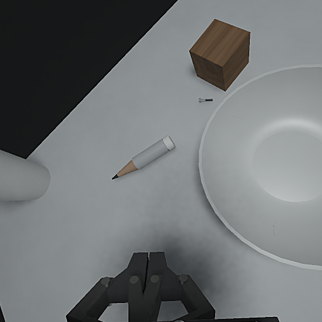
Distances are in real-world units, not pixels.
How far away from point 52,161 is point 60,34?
155.0 cm

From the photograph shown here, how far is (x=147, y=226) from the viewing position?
242mm

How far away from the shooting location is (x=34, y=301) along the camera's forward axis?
27.5 centimetres

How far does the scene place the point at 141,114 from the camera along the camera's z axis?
28.6 cm

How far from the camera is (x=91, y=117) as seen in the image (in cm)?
32.0

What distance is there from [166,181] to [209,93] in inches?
4.99

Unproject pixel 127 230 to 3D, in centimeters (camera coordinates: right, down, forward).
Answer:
(-4.1, 8.5, 25.1)

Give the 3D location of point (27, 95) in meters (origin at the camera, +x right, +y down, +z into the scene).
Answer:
(-0.901, -0.444, 1.427)

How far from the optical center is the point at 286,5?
245 millimetres

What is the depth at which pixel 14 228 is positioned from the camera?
0.321 meters

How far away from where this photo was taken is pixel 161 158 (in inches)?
10.16

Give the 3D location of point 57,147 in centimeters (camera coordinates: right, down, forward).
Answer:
(-16.4, -2.2, 33.1)

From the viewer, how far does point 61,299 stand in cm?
26.2

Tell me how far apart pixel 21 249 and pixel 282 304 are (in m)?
0.339

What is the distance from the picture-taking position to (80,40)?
1372 millimetres
